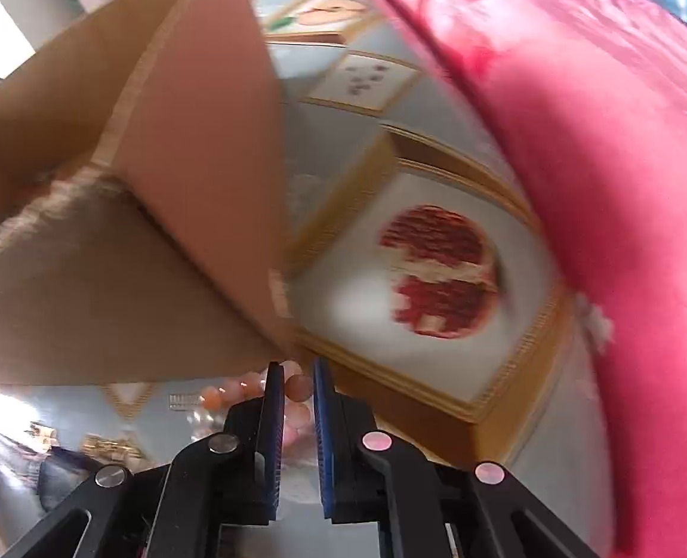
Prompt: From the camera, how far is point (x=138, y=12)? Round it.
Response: 17 centimetres.

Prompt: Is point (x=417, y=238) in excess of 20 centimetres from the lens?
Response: No.

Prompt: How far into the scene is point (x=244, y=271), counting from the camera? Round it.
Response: 10 centimetres.

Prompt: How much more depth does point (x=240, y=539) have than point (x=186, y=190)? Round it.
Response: 4 centimetres.

